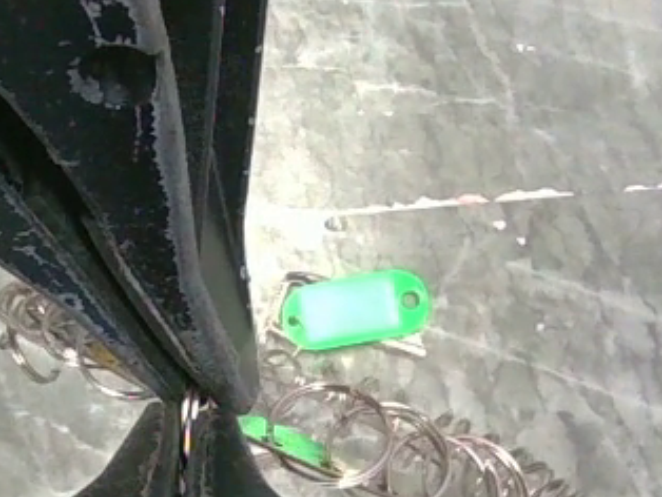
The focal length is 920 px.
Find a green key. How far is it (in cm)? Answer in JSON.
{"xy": [372, 306], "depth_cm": 30.4}
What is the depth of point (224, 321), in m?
0.136
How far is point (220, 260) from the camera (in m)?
0.138
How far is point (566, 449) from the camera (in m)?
0.298
